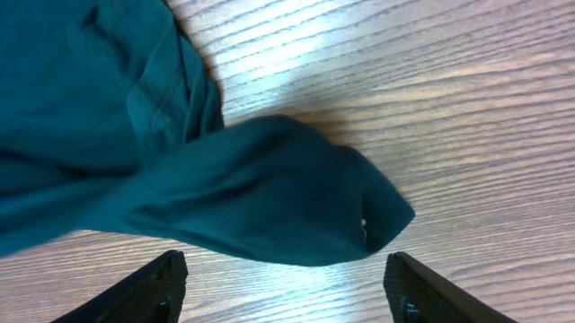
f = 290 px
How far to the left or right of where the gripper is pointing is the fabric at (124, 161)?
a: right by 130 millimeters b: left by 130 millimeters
b
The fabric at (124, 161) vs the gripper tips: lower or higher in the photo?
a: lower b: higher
b
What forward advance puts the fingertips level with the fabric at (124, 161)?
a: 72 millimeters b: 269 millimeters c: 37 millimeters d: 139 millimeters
d
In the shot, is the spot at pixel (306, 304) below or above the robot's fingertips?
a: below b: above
a
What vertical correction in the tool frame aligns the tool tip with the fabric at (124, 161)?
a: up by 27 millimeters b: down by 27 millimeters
b
